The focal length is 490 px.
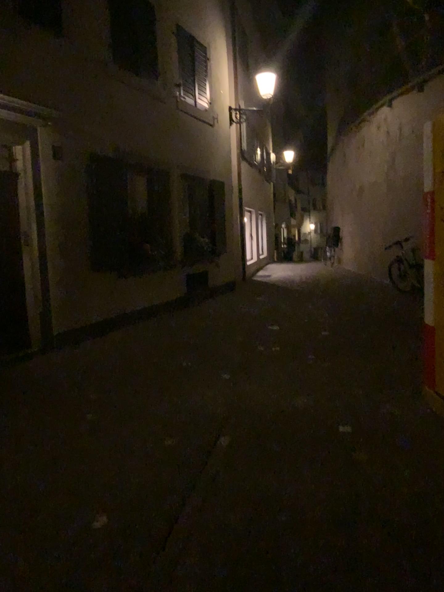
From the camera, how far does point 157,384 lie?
4730 millimetres

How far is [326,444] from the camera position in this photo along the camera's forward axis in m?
3.38

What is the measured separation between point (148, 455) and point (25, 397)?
168cm

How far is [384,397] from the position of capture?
4109 millimetres

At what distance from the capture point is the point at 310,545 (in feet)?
7.50

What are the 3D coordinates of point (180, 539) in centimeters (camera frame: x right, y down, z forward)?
(-20, 123, 242)

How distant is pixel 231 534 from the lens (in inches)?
96.0

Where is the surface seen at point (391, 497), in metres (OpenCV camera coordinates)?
(0.92, 1.13, 2.67)

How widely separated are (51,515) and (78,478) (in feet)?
1.22

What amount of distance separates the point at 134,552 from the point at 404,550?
1.24 metres

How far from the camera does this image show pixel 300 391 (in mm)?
4434

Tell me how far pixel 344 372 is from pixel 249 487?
217 cm

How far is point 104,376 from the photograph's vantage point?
489 centimetres

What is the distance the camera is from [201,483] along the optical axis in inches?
116

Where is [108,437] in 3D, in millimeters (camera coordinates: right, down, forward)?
(-813, 1068, 3562)

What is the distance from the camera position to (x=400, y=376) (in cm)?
449
